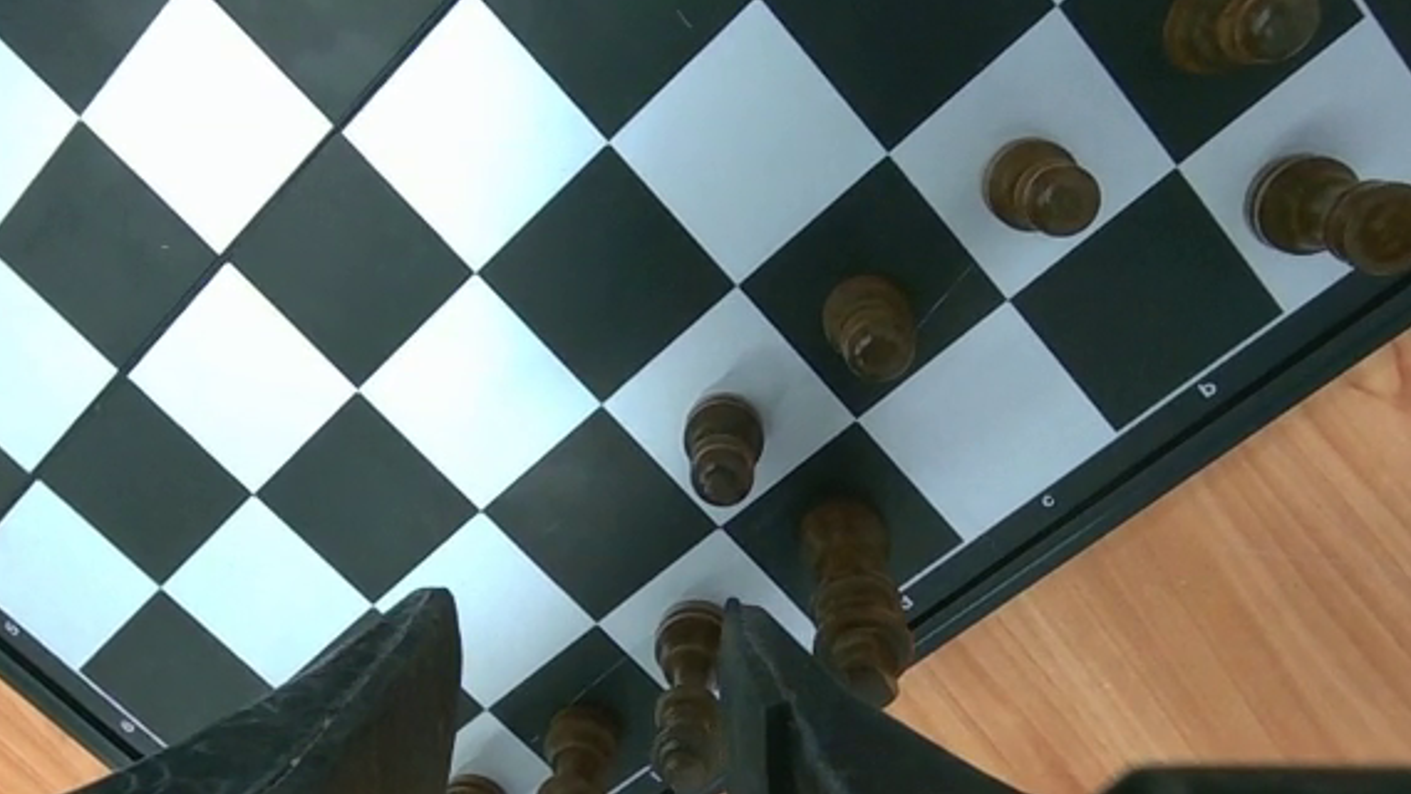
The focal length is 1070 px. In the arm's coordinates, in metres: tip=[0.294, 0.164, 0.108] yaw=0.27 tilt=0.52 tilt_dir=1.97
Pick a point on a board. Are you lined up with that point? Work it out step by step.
Board: pixel (261, 222)
Where the gripper would land: (627, 451)
Offset right in the picture ≈ -0.070 m
Offset up in the picture ≈ 0.045 m
Picture right, in the arm's axes = (cos(yaw), sin(yaw)) = (cos(0.27), sin(0.27)) = (0.964, 0.267)
Picture up, in the arm's axes = (-sin(yaw), cos(yaw)) = (-0.267, 0.964)
Move = offset right * picture right + offset up * picture up = -0.070 * (0.964, 0.267) + 0.045 * (-0.267, 0.964) = (-0.079, 0.025) m
Goal = tip + move = (0.294, 0.164) + (-0.079, 0.025) = (0.215, 0.189) m
Distance to move = sqrt((-0.079)^2 + 0.025^2) = 0.083 m
Lined up (within 0.02 m)? 0.083 >= 0.02, so no
